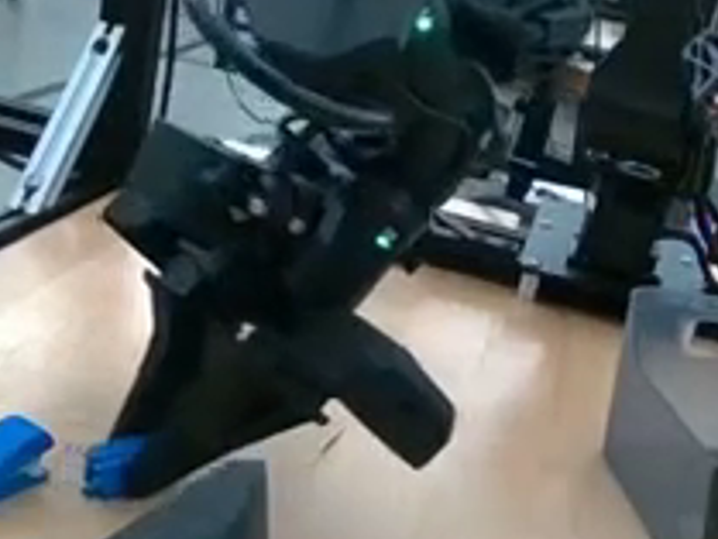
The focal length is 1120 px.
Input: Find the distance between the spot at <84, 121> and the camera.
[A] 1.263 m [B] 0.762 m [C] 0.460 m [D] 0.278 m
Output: B
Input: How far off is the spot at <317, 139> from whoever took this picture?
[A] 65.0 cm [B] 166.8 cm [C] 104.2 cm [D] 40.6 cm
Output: D
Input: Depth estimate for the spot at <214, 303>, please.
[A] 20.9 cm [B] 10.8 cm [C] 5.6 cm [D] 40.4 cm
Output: D
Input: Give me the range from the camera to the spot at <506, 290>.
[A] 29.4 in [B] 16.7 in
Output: A
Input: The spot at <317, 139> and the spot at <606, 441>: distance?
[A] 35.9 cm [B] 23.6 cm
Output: B
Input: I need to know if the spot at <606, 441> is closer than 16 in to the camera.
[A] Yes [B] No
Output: B
